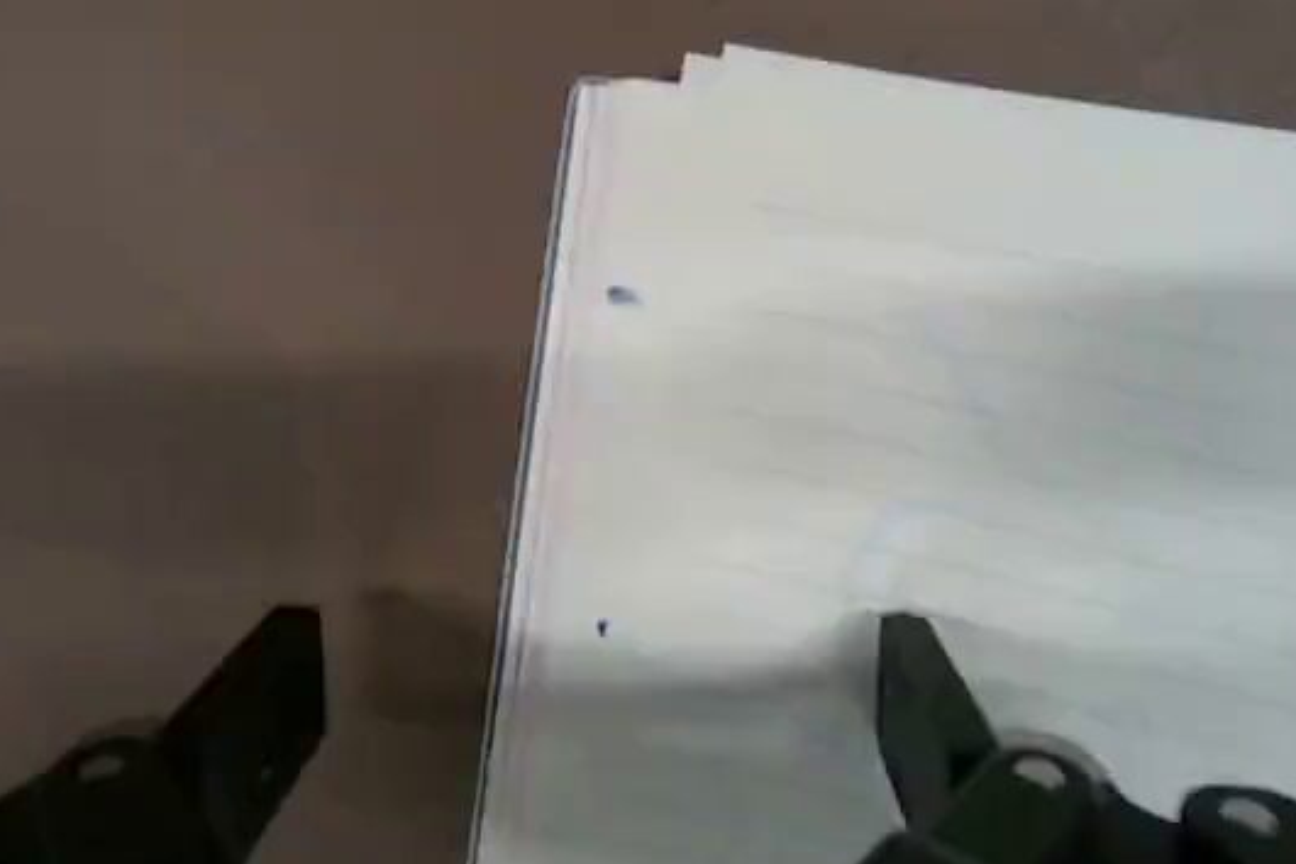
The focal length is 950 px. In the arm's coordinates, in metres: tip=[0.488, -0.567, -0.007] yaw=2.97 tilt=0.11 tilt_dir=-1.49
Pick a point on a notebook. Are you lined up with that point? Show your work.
Notebook: at (1055, 377)
Spot straight below the gripper: (605, 625)
Gap right in the picture ≈ 0.069 m
Gap up in the picture ≈ 0.041 m
Picture right, in the arm's axes = (cos(yaw), sin(yaw)) = (cos(2.97), sin(2.97)) = (-0.985, 0.171)
Picture up, in the arm's axes = (-sin(yaw), cos(yaw)) = (-0.171, -0.985)
Move = gap right · picture right + gap up · picture up = 0.069 · (-0.985, 0.171) + 0.041 · (-0.171, -0.985) = (-0.075, -0.029) m
New position = tip + move = (0.488, -0.567) + (-0.075, -0.029) = (0.413, -0.596) m
Distance to move = √((-0.075)² + (-0.029)²) = 0.080 m
Lined up (within 0.02 m)? 0.080 ≥ 0.02, so no
